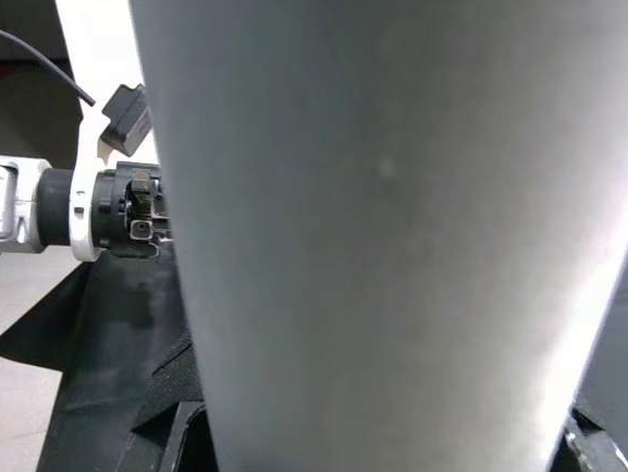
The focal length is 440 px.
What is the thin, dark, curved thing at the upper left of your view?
It is a cable.

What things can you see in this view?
A large smooth grey surface, part of a robot arm with a gripper, a cable, a black surface and a pale floor

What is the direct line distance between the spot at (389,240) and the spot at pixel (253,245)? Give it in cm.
Approx. 1.4 cm.

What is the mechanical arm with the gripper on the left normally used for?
Grasping and moving objects

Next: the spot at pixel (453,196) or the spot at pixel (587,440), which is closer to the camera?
The spot at pixel (453,196).

